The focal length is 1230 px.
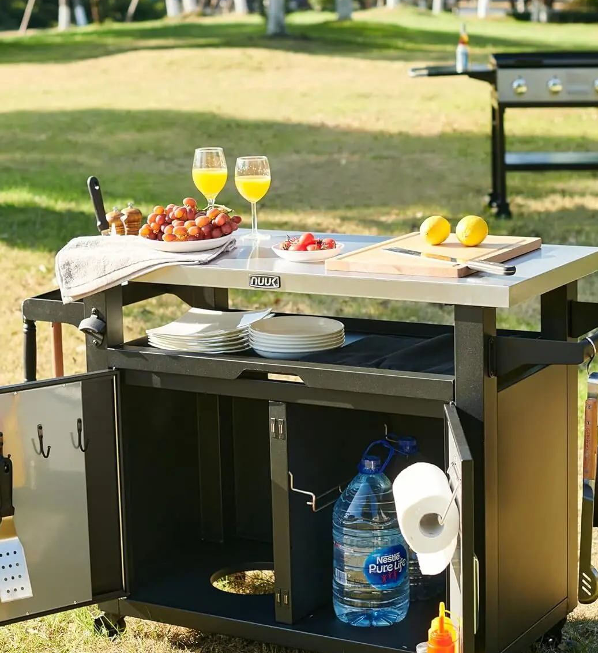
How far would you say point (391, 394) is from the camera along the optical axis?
3191 millimetres

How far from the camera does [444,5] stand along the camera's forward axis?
62034 mm

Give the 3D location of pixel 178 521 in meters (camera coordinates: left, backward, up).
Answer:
(0.40, -4.05, -0.64)

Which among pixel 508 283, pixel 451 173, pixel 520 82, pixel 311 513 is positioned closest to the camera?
pixel 508 283

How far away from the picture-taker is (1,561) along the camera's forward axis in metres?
3.46

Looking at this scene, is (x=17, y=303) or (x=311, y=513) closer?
(x=311, y=513)

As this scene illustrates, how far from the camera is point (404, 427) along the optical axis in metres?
3.85

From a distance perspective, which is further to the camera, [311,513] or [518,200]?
[518,200]

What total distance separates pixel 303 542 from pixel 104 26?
33.4 m

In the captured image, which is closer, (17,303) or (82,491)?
(82,491)

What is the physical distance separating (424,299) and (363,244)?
580mm

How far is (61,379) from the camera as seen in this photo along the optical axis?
3.51 metres

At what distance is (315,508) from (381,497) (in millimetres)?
195

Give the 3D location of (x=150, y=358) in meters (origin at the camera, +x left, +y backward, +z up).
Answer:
(0.43, -3.55, -0.09)

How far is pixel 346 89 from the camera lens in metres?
19.0

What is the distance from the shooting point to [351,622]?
137 inches

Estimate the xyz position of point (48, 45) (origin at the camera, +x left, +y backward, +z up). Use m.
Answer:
(5.87, -28.80, 6.60)

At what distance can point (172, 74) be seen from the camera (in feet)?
69.3

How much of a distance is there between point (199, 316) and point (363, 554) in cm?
90

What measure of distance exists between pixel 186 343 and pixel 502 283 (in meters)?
1.02

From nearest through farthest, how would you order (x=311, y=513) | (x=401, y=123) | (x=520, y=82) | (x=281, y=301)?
(x=311, y=513) → (x=281, y=301) → (x=520, y=82) → (x=401, y=123)

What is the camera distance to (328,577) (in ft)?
11.9

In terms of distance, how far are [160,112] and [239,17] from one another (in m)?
21.7
